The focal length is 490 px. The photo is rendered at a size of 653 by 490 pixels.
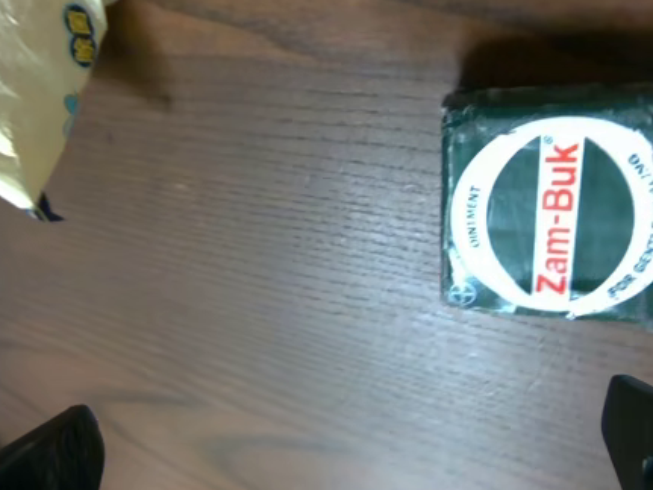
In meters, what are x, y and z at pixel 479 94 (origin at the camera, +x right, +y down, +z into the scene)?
(0.040, -0.039, 0.128)

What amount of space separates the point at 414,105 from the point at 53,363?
0.931 feet

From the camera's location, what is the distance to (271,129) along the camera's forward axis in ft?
0.581

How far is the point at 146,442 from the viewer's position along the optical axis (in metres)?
0.313

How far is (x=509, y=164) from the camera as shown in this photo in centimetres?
12.6

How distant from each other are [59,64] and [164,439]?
0.229m

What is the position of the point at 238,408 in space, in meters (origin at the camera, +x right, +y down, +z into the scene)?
(-0.046, 0.086, 0.259)

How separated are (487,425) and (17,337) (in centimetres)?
29.0

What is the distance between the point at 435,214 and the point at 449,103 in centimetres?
4.5

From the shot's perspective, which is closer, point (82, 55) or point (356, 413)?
point (82, 55)

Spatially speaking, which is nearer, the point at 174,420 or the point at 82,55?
the point at 82,55

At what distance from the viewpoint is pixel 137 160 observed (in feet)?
0.684

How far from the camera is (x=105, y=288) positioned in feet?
0.845

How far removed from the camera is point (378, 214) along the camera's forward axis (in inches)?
6.91

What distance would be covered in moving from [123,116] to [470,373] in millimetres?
173

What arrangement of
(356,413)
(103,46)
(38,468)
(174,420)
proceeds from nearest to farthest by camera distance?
(38,468) → (103,46) → (356,413) → (174,420)

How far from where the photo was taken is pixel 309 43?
0.517 ft

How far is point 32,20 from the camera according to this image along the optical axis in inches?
5.96

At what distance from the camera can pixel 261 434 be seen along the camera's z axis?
0.261 m

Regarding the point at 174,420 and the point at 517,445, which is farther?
the point at 174,420

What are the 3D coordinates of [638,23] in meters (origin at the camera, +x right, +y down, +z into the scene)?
(0.079, -0.056, 0.122)

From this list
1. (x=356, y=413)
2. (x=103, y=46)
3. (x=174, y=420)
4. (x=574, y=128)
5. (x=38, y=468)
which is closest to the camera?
(x=38, y=468)

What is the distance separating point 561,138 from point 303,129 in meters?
0.085
